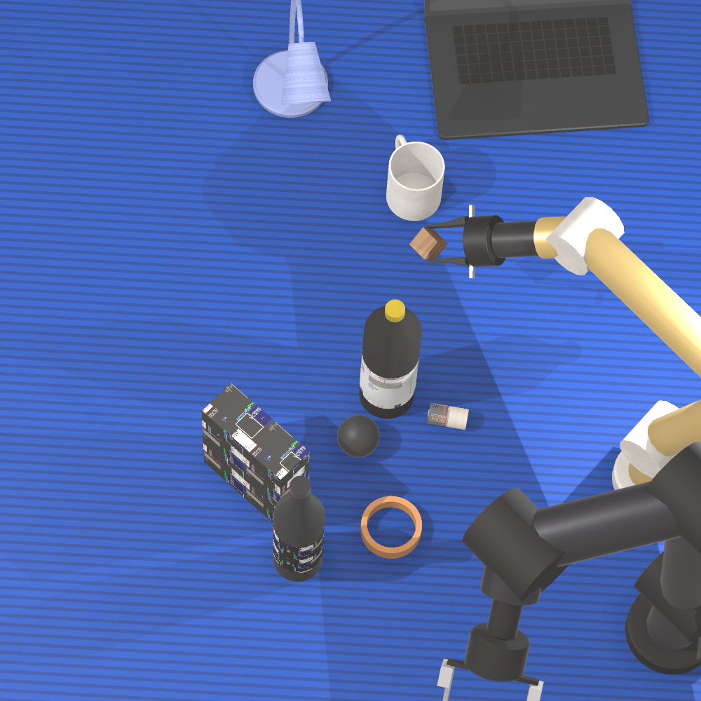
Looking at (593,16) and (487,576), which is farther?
(593,16)

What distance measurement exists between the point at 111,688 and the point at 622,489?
3.117 ft

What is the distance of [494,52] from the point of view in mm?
4679

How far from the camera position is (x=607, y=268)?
4.093m

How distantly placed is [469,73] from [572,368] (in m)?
0.556

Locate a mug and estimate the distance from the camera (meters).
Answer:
(414, 179), 4.582 meters

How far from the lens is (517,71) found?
15.300 ft

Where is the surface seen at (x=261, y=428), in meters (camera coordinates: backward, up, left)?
(-4.173, -0.117, 0.133)

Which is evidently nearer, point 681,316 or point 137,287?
point 681,316

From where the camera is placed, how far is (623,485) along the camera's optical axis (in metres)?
4.332

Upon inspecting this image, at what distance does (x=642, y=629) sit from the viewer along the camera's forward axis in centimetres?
423.4

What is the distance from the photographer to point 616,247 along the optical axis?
13.476 feet

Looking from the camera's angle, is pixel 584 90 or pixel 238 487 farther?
pixel 584 90

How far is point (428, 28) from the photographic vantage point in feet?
15.404

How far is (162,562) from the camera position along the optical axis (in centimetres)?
429.4

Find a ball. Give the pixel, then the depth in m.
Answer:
[358, 436], 4.322 m

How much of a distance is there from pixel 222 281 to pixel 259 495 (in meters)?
0.406

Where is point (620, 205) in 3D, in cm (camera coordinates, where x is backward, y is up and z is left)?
(-457.8, 23.7, -44.2)

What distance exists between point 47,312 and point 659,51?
1124 mm
